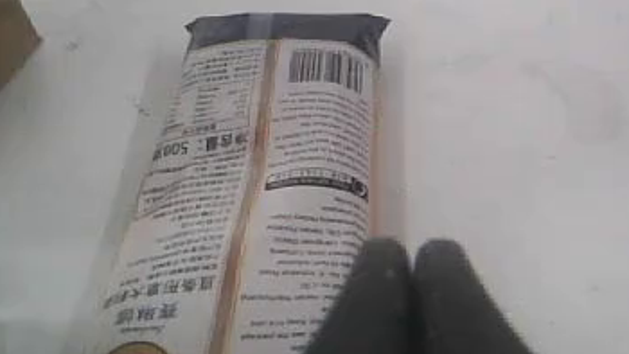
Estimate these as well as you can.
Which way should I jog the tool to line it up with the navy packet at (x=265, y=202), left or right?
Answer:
left
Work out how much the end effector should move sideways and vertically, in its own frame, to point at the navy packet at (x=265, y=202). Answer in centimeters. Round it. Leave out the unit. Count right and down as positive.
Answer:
-5, 7
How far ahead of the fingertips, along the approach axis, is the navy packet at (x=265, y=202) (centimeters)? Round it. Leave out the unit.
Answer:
17
